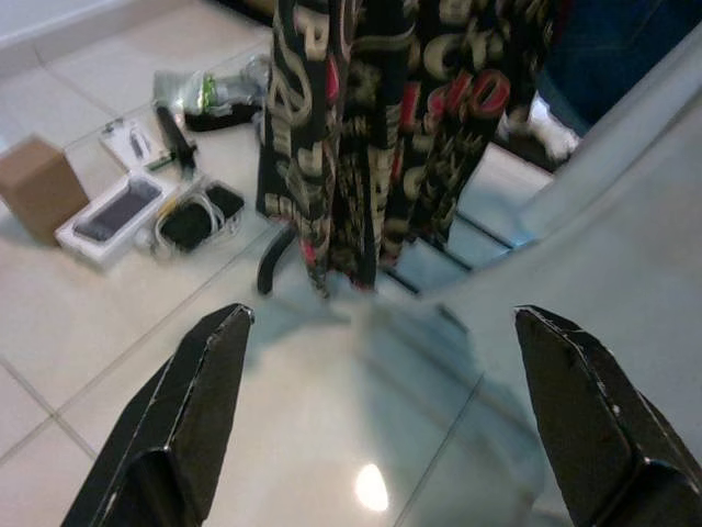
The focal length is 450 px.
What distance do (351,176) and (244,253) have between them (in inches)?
18.45

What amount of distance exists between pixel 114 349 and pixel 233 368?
32.87 inches

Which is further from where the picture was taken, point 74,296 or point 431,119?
point 74,296

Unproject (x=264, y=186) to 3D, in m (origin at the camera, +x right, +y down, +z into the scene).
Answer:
(-0.110, -0.093, 0.552)

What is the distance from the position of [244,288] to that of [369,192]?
0.45 metres

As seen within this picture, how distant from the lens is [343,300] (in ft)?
3.05

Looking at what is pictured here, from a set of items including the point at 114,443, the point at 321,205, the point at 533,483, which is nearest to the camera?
the point at 114,443

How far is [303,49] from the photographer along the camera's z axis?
1.236 feet

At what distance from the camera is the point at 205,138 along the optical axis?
44.80 inches

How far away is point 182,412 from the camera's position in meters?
0.07

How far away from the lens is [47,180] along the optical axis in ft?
2.68

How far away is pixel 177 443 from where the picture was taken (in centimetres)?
6.8

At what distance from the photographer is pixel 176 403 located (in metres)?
0.07

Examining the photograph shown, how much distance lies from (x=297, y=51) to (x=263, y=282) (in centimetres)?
55.7

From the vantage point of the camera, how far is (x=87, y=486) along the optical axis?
0.06 meters

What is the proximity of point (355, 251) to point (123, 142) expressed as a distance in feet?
2.38

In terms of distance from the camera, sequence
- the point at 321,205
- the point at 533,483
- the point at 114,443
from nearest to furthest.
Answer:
the point at 114,443 < the point at 321,205 < the point at 533,483

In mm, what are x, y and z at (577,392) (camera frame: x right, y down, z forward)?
(41, 24, 82)

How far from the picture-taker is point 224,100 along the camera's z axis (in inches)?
45.50

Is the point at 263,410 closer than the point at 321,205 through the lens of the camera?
No

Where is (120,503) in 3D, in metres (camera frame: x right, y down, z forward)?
(-0.032, 0.033, 0.060)

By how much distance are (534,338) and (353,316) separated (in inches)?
32.07

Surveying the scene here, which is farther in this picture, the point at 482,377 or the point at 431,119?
the point at 482,377
